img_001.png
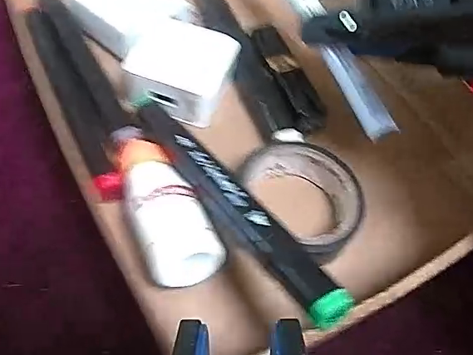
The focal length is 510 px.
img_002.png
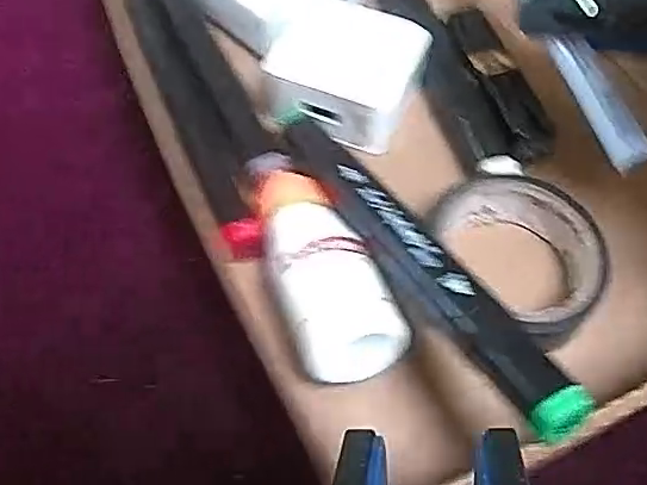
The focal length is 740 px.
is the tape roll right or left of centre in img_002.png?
right
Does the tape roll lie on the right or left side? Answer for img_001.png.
right
